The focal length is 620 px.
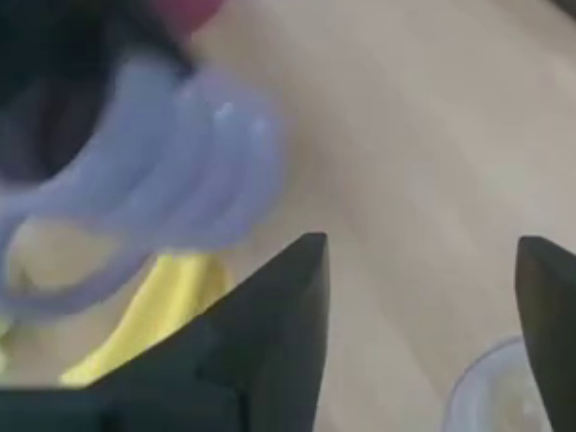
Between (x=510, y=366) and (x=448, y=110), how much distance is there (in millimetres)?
132

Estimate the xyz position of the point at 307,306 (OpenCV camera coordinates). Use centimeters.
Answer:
(0.3, 1.2, 8.5)

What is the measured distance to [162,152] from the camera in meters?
0.23

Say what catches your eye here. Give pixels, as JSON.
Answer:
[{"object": "clear glass", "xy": [497, 427]}]

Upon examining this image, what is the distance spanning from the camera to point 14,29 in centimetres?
12.8

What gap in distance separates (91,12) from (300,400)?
0.16 m

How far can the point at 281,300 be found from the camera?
0.260 ft

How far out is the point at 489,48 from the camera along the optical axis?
1.017ft

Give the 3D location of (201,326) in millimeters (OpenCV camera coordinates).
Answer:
(-10, 13, 73)

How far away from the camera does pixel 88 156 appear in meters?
0.21

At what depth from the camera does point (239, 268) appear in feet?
1.11

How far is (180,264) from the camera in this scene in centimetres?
47.7

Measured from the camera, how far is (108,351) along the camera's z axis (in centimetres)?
47.6

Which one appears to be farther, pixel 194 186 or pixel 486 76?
pixel 486 76

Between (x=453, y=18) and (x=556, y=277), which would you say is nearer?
(x=556, y=277)

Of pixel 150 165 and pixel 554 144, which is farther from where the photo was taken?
pixel 554 144

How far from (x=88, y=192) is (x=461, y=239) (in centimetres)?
17.6

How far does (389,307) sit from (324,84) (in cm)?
12.7
